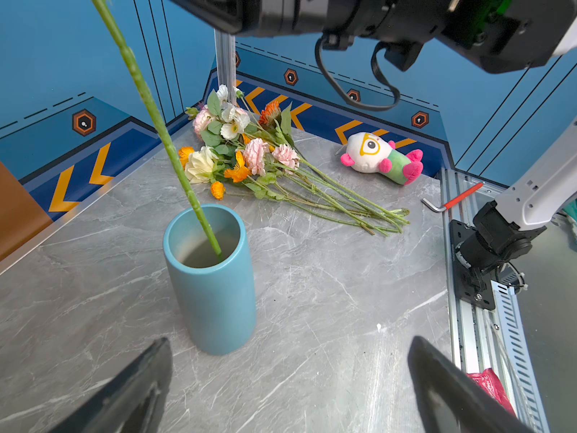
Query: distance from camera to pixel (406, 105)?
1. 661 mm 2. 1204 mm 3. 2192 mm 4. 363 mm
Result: 1.
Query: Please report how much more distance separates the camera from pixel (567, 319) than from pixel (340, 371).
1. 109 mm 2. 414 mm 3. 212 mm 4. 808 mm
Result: 1.
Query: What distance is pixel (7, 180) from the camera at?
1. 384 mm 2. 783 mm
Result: 1.
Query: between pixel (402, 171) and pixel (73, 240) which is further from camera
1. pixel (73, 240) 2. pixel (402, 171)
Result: 2.
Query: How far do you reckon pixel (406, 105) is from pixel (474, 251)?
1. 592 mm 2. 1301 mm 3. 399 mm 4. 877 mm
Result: 3.
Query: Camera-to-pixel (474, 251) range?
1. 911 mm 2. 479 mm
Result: 2.
